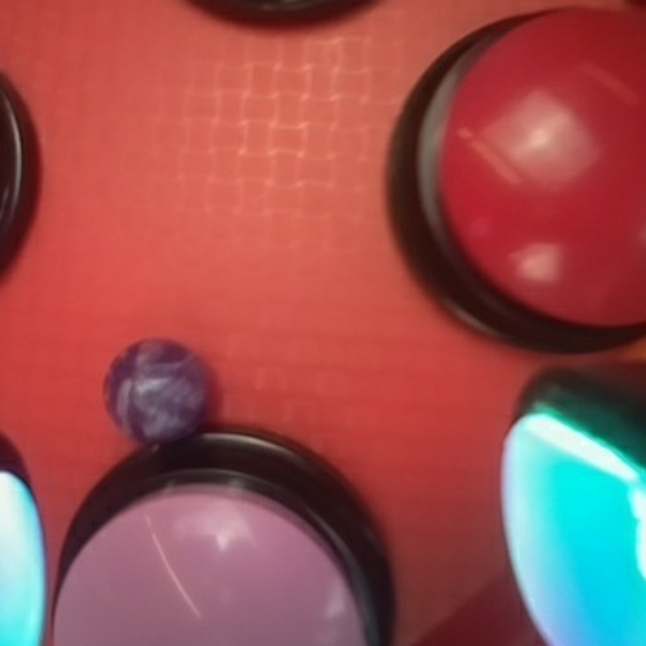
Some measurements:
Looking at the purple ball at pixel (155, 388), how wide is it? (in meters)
0.024
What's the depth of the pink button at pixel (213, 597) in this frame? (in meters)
0.132
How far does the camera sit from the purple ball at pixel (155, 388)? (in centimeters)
14.5
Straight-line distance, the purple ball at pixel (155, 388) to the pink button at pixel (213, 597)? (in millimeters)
46
